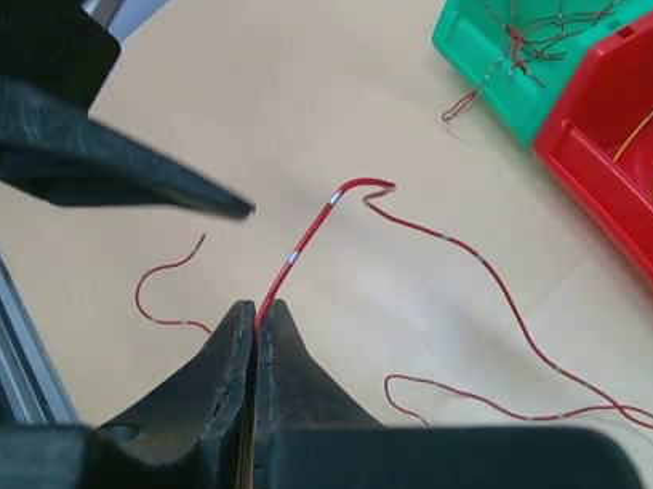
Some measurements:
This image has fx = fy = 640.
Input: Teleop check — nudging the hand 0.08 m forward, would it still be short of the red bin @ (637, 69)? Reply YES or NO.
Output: YES
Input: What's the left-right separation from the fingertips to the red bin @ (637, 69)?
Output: 18.7 cm to the right
